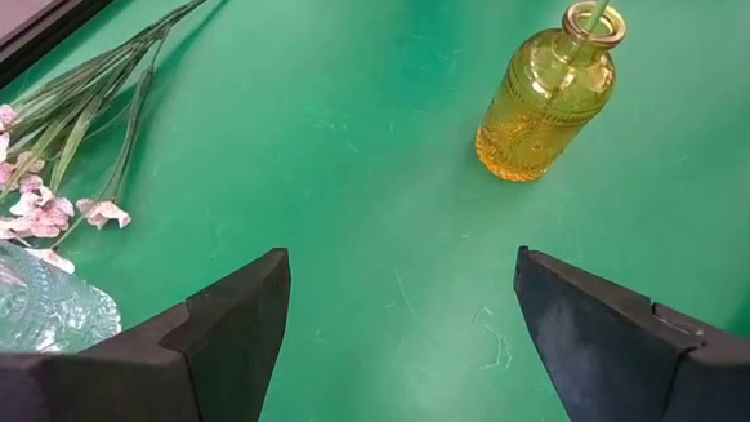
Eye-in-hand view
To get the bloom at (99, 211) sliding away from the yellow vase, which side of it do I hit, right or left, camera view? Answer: right
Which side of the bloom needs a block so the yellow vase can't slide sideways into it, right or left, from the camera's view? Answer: right
